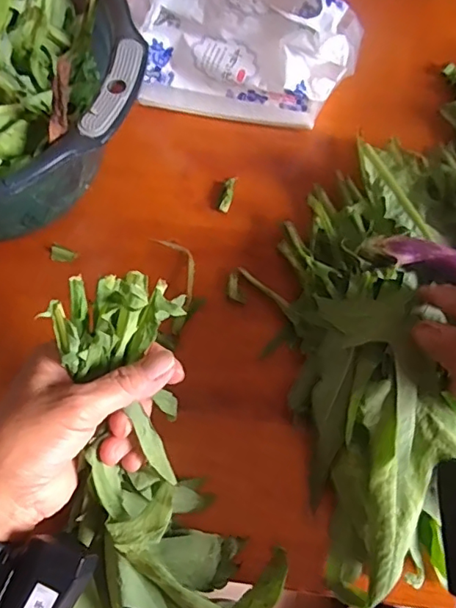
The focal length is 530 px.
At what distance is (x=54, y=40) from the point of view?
1.379 ft

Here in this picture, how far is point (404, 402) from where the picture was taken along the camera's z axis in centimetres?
34.8

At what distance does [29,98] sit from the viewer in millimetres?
377

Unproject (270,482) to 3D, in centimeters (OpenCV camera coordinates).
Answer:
(3.0, 12.8, 36.9)

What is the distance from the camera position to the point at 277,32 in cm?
46.4

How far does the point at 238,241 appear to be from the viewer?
0.447 metres

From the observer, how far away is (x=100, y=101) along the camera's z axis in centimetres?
37.4

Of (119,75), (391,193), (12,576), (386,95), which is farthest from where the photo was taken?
(386,95)

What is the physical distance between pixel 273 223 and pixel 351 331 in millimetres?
127

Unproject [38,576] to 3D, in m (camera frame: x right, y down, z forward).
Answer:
(-0.095, 0.137, 0.244)

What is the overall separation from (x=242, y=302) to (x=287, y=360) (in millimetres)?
56

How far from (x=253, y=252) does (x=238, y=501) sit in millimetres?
199

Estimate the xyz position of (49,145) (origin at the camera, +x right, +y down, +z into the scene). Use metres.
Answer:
(-0.119, -0.102, 0.359)

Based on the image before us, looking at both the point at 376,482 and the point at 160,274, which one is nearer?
the point at 376,482

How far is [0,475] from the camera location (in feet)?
0.811

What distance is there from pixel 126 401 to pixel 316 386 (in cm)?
14.4

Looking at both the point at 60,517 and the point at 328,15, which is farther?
the point at 328,15

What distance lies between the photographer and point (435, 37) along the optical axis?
0.551 metres

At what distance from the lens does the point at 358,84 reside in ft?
1.742

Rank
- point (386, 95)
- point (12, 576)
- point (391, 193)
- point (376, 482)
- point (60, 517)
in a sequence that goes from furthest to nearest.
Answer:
point (386, 95) → point (391, 193) → point (376, 482) → point (60, 517) → point (12, 576)

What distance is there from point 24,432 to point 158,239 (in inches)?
8.98

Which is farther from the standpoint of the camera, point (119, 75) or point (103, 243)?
point (103, 243)

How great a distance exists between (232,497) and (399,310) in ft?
0.572
